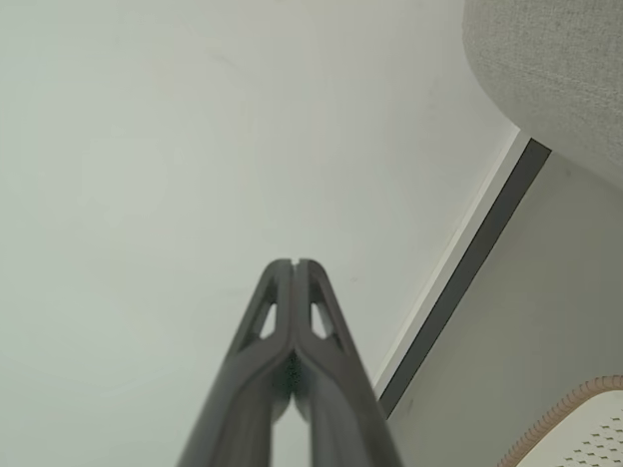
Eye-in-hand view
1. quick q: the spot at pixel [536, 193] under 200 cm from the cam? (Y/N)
Y
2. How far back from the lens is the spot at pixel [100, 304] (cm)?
72.5 cm
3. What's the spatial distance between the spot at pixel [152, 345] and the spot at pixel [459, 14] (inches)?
25.6 in
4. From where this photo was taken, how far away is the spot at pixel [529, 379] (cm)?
65.5 cm
